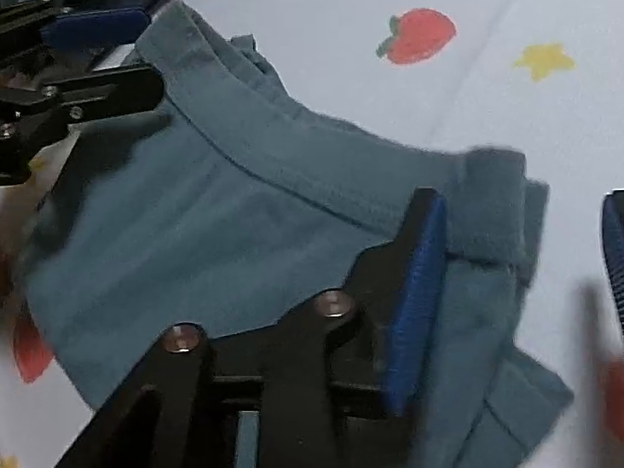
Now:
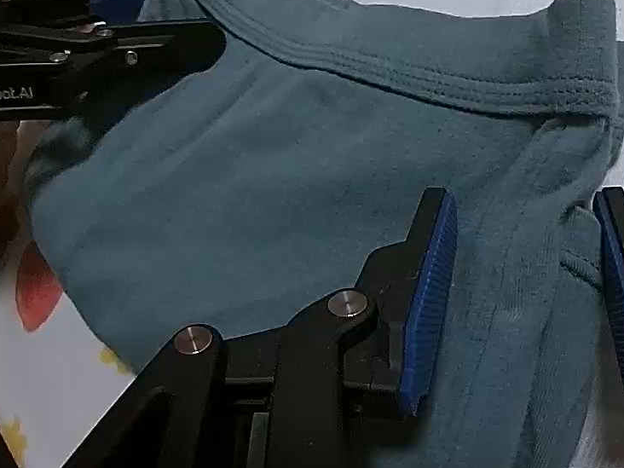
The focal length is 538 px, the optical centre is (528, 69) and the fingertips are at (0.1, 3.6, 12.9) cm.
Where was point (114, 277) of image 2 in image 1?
[99, 361]
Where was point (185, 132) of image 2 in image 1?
[151, 227]
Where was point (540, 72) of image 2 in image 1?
[457, 214]
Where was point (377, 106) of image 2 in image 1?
[318, 227]
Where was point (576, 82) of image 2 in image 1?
[483, 232]
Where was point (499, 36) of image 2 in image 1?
[423, 172]
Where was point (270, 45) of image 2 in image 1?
[226, 146]
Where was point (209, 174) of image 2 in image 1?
[173, 271]
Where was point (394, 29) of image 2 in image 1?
[335, 151]
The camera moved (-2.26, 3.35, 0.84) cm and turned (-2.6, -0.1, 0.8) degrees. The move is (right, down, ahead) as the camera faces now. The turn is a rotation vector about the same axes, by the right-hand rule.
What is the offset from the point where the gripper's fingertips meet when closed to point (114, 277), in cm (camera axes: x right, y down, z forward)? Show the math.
Same point in image 1: (99, 361)
Lens distortion: too large to triangulate
Estimated depth ≈ 12.4 cm
Right of the camera ≈ -13.4 cm
Down from the camera ≈ 6.7 cm
From the fingertips = (right, down, depth) - fingertips = (-13.4, 6.7, 12.4) - (0.1, 3.6, 12.9) = (-13.5, 3.1, -0.5) cm
Between the fingers? no
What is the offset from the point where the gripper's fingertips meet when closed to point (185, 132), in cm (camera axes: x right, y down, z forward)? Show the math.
Same point in image 1: (151, 227)
Lens distortion: too large to triangulate
Estimated depth ≈ 15.8 cm
Right of the camera ≈ -11.9 cm
Down from the camera ≈ 2.2 cm
From the fingertips = (right, down, depth) - fingertips = (-11.9, 2.2, 15.8) - (0.1, 3.6, 12.9) = (-12.0, -1.4, 2.9) cm
Between the fingers? no
